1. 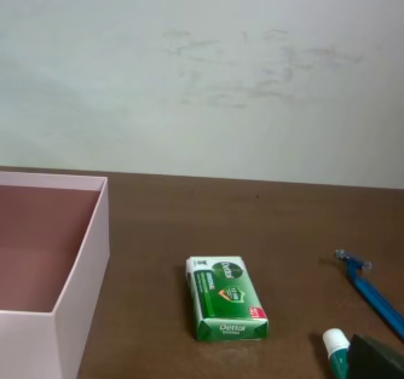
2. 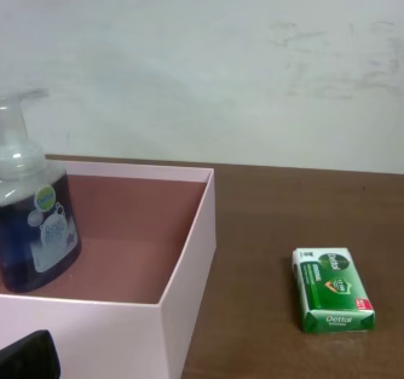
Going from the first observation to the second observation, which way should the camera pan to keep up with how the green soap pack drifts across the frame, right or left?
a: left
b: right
b: right
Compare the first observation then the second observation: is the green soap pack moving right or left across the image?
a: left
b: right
b: right
